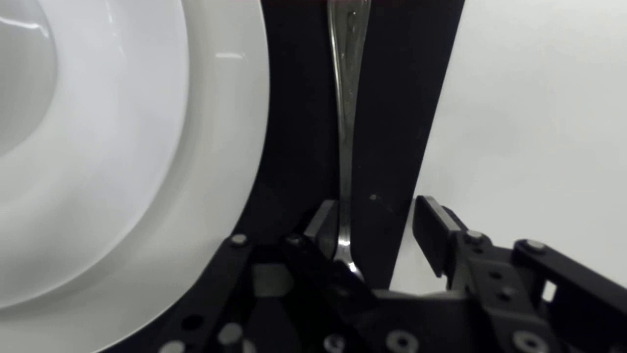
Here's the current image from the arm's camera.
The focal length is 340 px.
The camera sees the point at x=376, y=221 at a depth of 6.6 inches.
Out of the white plate at x=228, y=122 and the utensil at x=346, y=132, closest to the camera is the white plate.
The camera sees the point at x=340, y=229 at a depth of 6.4 inches.
